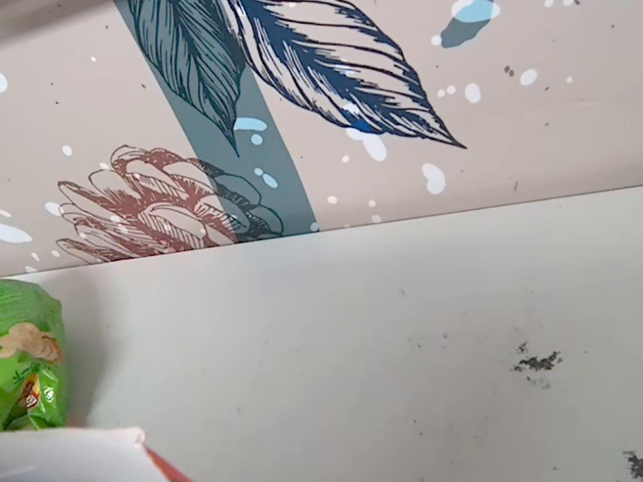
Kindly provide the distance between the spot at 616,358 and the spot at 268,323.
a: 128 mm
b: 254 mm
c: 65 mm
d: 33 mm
b: 254 mm
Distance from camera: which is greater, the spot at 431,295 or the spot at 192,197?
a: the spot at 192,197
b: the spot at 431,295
a: the spot at 192,197
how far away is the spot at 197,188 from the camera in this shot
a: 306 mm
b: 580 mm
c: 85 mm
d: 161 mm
b: 580 mm
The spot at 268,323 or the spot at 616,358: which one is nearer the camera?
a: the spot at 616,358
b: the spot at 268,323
a: the spot at 616,358
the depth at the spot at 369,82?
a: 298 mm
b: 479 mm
b: 479 mm
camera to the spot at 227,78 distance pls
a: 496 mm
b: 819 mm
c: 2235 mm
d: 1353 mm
a: 496 mm
